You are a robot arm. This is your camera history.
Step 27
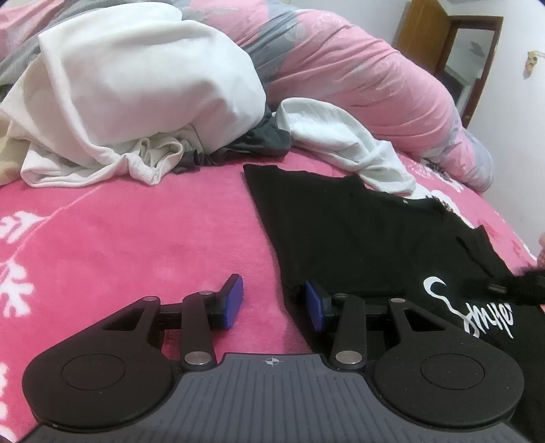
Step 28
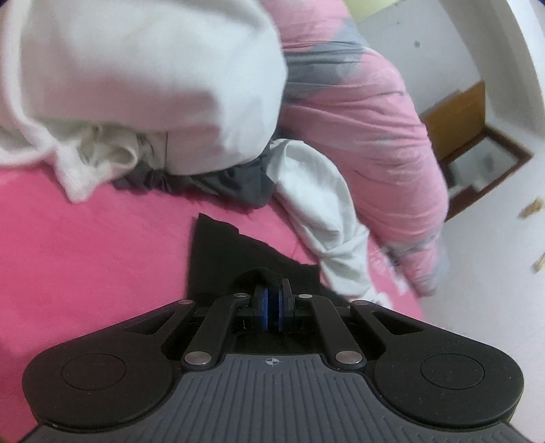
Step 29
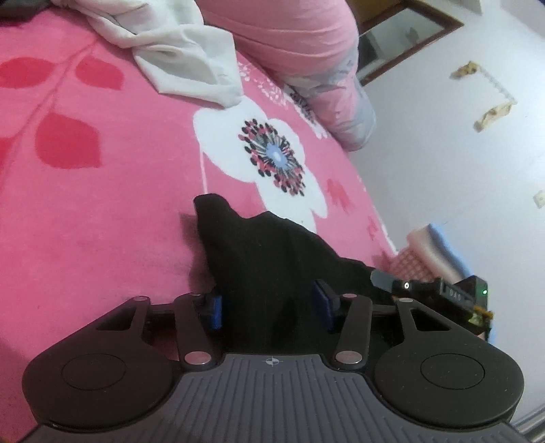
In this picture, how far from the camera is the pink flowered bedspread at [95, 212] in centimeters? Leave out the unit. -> 10.4
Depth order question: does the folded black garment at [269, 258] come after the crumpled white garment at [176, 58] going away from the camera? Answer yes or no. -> No
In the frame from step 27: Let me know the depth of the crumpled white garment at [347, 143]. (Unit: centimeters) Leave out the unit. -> 37.7
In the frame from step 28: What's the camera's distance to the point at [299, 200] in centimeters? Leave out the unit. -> 32.9
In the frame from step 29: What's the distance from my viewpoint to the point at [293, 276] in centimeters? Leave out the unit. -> 16.7
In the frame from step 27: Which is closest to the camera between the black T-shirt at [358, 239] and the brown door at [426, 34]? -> black T-shirt
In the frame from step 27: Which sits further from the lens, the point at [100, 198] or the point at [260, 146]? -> point at [260, 146]
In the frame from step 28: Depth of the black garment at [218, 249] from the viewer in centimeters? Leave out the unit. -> 20.0
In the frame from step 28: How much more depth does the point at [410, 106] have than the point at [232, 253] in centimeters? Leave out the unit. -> 24.1
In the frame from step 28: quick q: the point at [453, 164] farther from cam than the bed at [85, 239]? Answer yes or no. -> Yes
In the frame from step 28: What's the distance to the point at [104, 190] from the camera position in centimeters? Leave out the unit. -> 15.3
